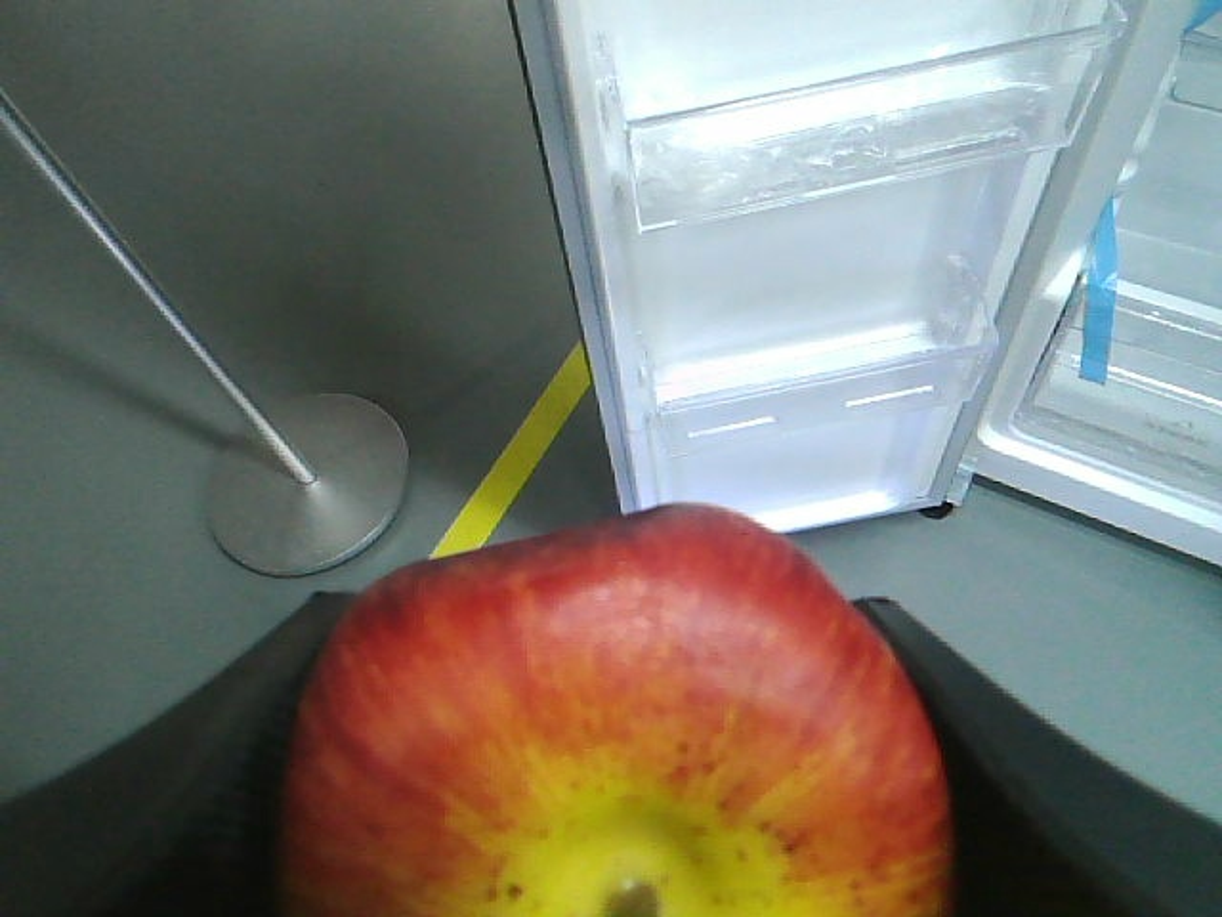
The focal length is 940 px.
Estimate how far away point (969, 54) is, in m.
0.50
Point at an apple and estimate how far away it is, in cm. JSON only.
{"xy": [638, 715], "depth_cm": 8.7}
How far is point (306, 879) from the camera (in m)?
0.09
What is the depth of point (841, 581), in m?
1.16
